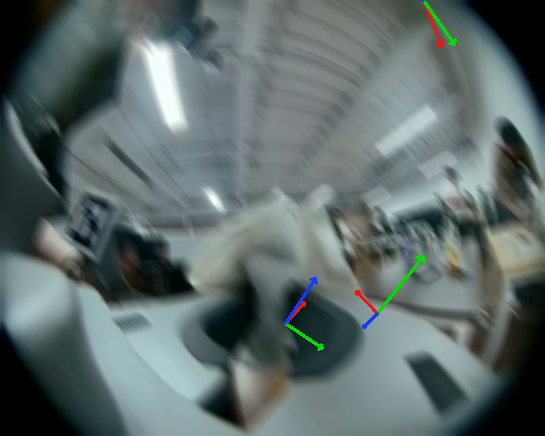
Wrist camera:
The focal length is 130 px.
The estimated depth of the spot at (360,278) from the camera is 80cm.
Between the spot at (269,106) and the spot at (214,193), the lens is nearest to the spot at (269,106).
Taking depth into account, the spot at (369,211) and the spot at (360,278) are 583cm apart.
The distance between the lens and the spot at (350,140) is 225cm.
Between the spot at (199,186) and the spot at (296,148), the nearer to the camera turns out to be the spot at (296,148).
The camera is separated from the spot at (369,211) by 513cm.
